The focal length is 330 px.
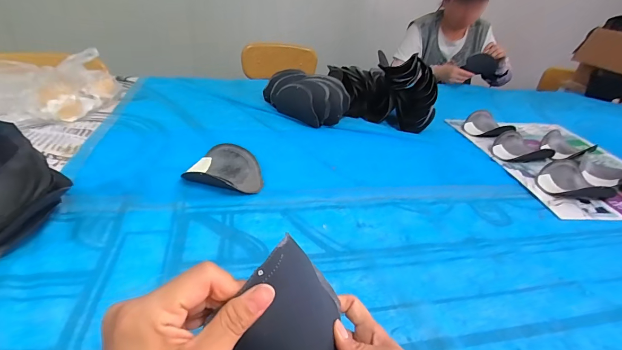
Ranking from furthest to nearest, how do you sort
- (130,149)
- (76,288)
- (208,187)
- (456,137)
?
(456,137)
(130,149)
(208,187)
(76,288)

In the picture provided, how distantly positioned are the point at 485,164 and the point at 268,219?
578 mm

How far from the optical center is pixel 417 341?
38.5 centimetres

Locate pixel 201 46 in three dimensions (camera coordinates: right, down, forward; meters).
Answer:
(-0.806, -0.951, 2.426)

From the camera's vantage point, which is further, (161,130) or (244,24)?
(244,24)

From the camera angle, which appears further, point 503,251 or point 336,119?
point 336,119

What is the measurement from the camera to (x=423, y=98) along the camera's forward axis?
2.890ft

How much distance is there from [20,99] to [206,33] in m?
1.848

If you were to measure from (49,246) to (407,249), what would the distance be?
1.675ft

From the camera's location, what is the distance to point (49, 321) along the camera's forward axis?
14.04 inches

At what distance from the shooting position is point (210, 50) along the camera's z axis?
2.448m

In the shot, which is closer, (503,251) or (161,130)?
(503,251)

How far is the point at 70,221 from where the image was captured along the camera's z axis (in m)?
0.488

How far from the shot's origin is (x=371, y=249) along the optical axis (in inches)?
19.92

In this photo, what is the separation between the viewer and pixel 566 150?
933 mm

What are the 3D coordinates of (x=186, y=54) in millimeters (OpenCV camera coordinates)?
(-922, -890, 2433)

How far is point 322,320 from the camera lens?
11.12 inches

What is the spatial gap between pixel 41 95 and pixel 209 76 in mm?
1845

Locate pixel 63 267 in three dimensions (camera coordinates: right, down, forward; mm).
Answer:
(-315, 118, 419)

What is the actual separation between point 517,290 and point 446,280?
0.103 meters

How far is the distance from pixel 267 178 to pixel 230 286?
17.21 inches

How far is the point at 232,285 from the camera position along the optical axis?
21.0cm

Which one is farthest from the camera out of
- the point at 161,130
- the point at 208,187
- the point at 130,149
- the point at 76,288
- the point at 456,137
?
the point at 456,137
